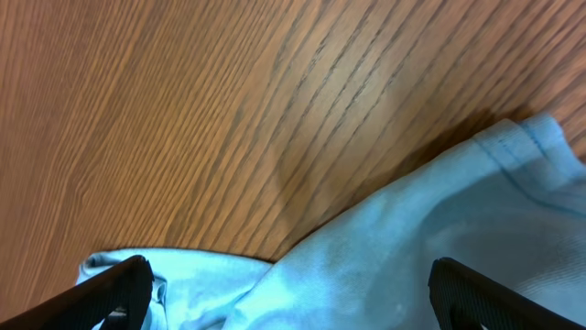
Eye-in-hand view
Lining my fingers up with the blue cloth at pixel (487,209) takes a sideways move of 10 centimetres to the right.
